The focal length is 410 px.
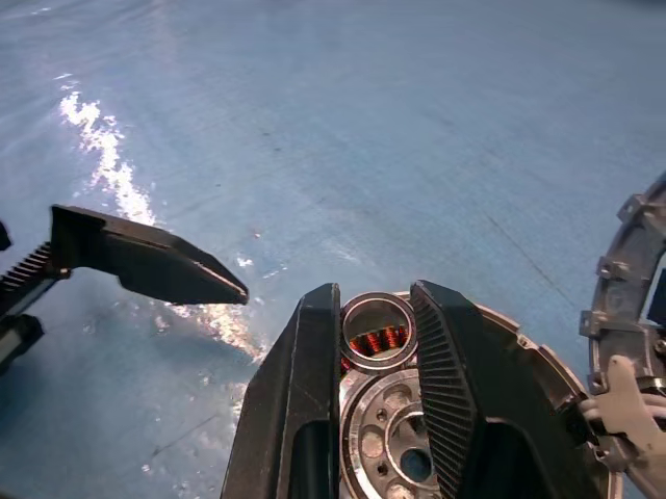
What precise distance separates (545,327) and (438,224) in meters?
0.07

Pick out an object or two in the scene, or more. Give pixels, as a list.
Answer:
- small silver ring (379, 296)

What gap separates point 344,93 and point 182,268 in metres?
0.22

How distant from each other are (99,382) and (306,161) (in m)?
0.17

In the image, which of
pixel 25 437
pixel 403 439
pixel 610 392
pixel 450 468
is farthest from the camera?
pixel 25 437

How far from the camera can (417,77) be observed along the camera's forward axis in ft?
1.08

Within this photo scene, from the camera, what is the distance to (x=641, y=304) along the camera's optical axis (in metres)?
0.11

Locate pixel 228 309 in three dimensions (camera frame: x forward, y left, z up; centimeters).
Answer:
(19.2, 4.7, -2.8)

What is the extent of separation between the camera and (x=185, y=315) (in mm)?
190

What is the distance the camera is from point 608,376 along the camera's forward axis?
11.0cm

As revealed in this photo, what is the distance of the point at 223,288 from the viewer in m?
0.15

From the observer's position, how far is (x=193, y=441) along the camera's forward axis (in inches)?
6.03

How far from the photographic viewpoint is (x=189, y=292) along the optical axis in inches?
6.11

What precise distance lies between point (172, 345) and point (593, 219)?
224 mm

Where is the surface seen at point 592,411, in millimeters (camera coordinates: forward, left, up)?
(110, -71, -44)

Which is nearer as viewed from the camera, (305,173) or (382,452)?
(382,452)

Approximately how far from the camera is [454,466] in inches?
2.73

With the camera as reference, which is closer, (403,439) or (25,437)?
(403,439)
